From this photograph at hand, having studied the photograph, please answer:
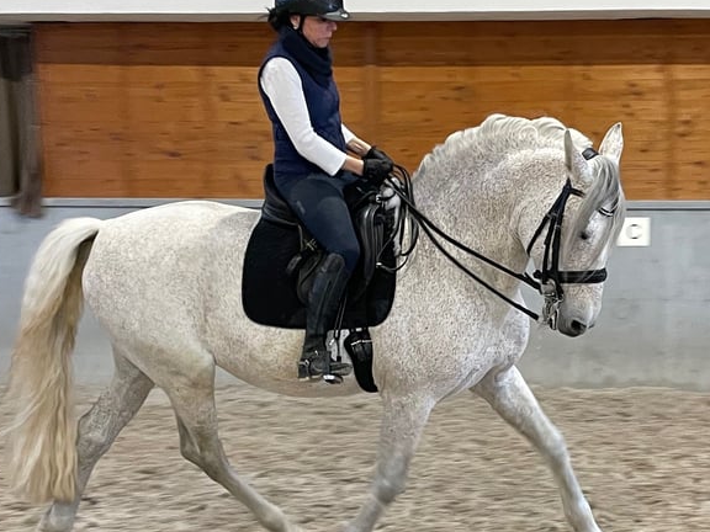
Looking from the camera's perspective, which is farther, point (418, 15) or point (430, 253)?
point (418, 15)

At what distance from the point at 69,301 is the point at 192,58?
3247 mm

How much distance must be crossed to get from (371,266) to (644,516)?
6.08 feet

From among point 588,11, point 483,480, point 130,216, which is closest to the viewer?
point 130,216

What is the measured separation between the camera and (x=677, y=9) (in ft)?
19.8

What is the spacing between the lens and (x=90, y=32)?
21.1 ft

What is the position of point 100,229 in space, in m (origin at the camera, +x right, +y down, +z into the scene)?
(-1.04, -0.15, 3.61)

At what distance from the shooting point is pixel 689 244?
6.19 m

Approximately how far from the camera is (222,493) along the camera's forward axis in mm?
4344

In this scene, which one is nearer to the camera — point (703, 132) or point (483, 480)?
point (483, 480)

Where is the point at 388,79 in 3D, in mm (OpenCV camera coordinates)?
(241, -1331, 6352)

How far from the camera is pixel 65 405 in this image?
11.4 ft

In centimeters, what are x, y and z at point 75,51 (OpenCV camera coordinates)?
(-204, -157, 646)

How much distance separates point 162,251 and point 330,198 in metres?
0.78

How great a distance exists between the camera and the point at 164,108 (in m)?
6.47

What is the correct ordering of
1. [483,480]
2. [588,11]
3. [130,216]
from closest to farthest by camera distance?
[130,216], [483,480], [588,11]

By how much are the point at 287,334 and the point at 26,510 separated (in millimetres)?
1838

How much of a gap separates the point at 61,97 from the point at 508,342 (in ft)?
14.8

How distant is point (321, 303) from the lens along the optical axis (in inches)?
121

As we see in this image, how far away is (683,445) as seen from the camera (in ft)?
16.6

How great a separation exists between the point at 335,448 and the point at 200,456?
1.64 metres

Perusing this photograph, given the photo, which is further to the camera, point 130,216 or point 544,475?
point 544,475

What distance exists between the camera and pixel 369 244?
10.4ft
